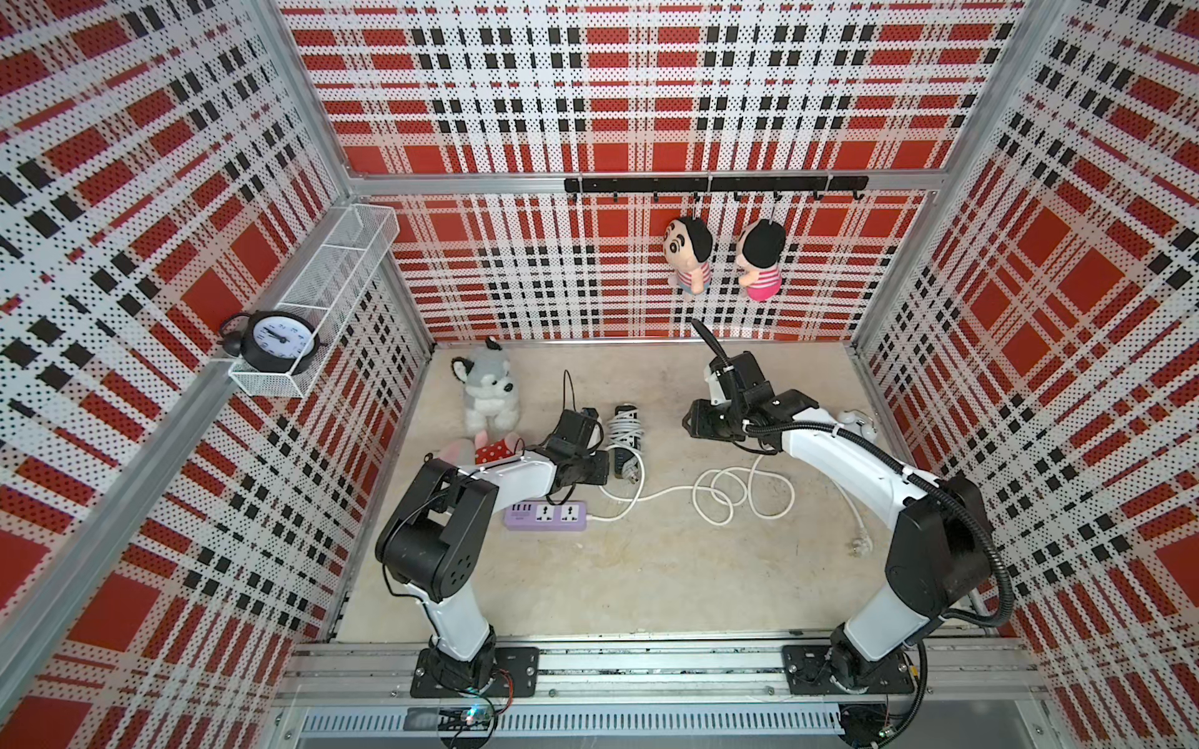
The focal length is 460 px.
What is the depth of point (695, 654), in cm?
77.7
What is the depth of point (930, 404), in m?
1.005
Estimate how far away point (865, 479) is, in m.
0.508
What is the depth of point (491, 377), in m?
0.921
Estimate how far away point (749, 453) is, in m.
0.759
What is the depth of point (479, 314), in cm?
121.4
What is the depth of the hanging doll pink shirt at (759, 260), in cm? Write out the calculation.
Endpoints: (756, 302), (762, 218)
True size ≈ 17.7 cm
Size in pixels = √((762 − 756)² + (302 − 218)²) = 84 px
Distance = focal length × true size / size in pixels = 460 × 17.7 / 84 = 96.9 cm
